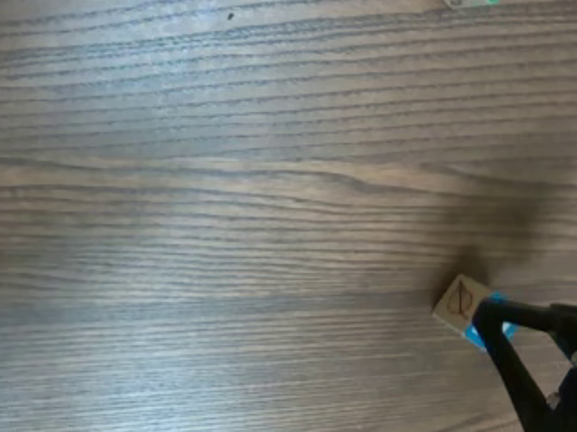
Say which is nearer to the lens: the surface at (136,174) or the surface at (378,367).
The surface at (136,174).

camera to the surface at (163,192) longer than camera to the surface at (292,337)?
Nope.

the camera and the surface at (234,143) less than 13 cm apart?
Nope.

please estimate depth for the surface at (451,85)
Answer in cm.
About 32.1 cm.

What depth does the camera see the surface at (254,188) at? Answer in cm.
About 29.4 cm.

